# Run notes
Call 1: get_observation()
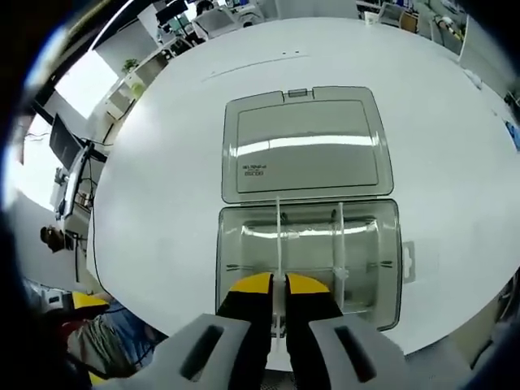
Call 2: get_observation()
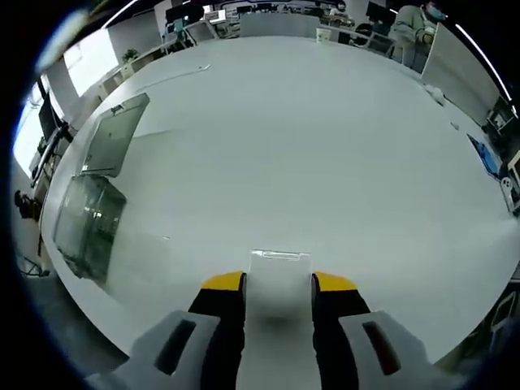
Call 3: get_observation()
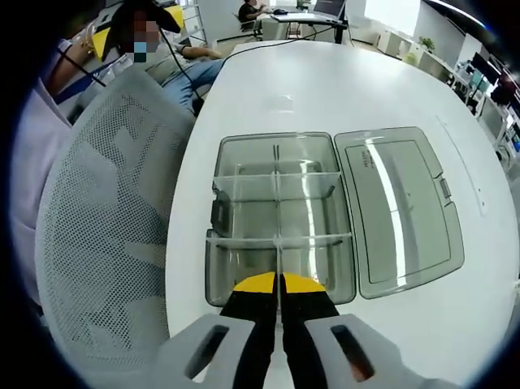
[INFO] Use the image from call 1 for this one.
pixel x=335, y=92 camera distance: 14.7 centimeters
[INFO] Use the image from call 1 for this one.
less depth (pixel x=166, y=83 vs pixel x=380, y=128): pixel x=380, y=128
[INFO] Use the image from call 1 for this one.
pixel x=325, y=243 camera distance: 16.8 centimeters
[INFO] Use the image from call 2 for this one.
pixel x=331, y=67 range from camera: 32.8 centimeters
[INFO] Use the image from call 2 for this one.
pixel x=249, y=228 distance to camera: 13.9 centimeters
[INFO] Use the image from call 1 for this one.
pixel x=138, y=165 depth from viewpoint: 30.3 centimeters
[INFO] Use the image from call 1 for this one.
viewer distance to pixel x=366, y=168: 13.9 centimeters
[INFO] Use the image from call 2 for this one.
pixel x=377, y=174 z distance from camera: 16.4 centimeters
